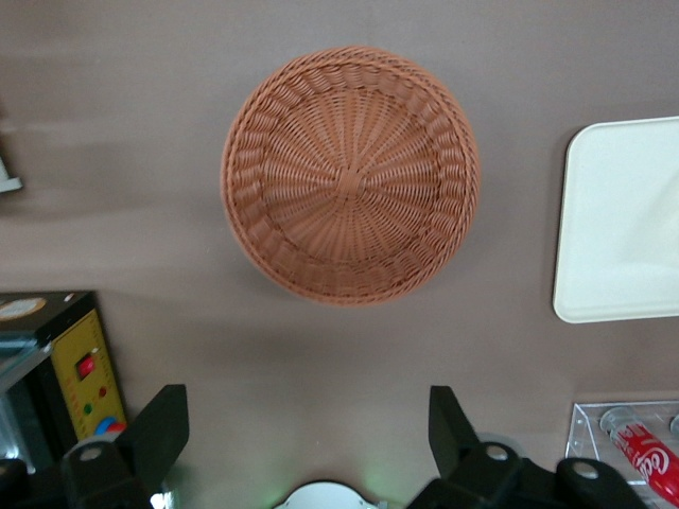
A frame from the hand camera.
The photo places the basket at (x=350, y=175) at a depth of fifty centimetres.
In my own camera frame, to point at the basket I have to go up.
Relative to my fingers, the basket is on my right.
